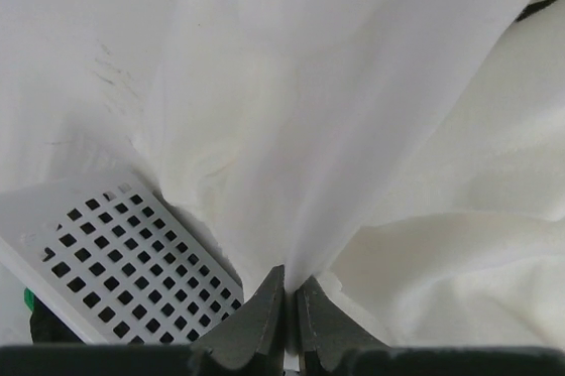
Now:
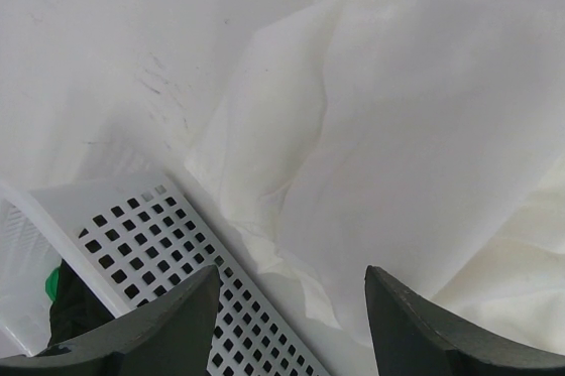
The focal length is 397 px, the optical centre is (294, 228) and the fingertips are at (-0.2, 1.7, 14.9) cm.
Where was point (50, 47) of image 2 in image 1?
out of view
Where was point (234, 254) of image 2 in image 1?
[211, 251]
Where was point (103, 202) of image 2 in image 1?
[58, 205]
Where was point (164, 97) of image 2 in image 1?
[119, 87]
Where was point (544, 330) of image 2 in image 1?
[527, 302]
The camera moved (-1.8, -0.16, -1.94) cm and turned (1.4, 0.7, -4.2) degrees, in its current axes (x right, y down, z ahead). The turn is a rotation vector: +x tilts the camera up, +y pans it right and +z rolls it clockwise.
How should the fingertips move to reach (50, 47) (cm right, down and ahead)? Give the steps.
Same point in image 1: out of view, so can't triangulate
Estimated depth ≈ 28.6 cm
Right of the camera ≈ -17.8 cm
Down from the camera ≈ -13.2 cm
Offset = (right, down, depth) − fingertips = (-17.8, -13.2, 28.6) − (-0.2, 1.7, 14.9) = (-17.6, -14.9, 13.7) cm
Would closing now pinch that exact spot? no
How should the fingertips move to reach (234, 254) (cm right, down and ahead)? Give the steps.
Same point in image 1: (211, 251)
Lens distortion: small
With the camera's turn undone = (211, 251) rotated by (-1.4, -0.7, 4.2) degrees = (204, 254)
Parallax in x = 204 − 234 = -30 px
Pixels from centre = 204 − 294 = -90 px
Depth = (focal length × move right − pixels from centre × move ahead) ÷ parallax = (397 × (-1.8) − (-90) × (-1.94)) ÷ (-30) = (-714.6 − 174.6) ÷ (-30) = -889.2 ÷ (-30) = 29.6 cm
Right of the camera = (x − centre x) × depth ÷ focal length = (234 − 294) × 29.6 ÷ 397 = -4.5 cm
Down from the camera = (y − centre y) × depth ÷ focal length = (254 − 228) × 29.6 ÷ 397 = 1.9 cm
Offset = (right, down, depth) − fingertips = (-4.5, 1.9, 29.6) − (-0.2, 1.7, 14.9) = (-4.3, 0.2, 14.7) cm
Would closing now pinch that exact spot? no
